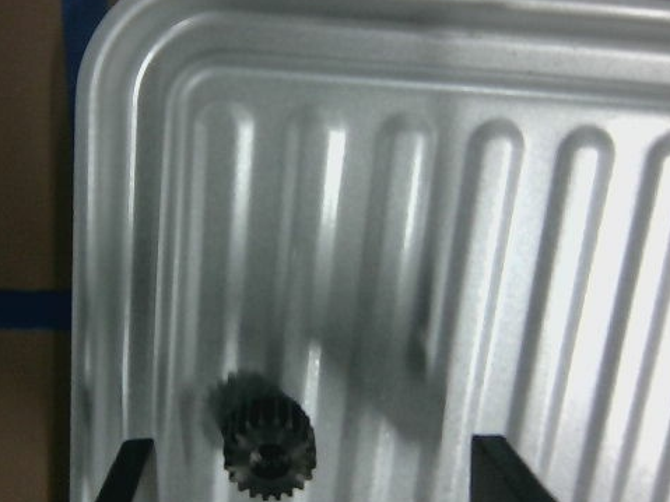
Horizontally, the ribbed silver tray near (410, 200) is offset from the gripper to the right.
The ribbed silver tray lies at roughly 14.4 centimetres from the camera.
